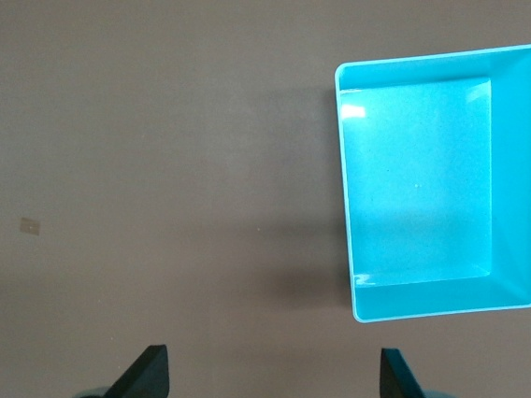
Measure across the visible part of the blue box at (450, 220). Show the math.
Actual span ≈ 31.7 cm
Edges: (438, 55), (458, 312)
Apparent span = sqrt((458 - 438)^2 + (312 - 55)^2) = 258 px
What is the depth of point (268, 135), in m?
0.52
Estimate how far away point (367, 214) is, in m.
0.54
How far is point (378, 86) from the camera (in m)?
0.51
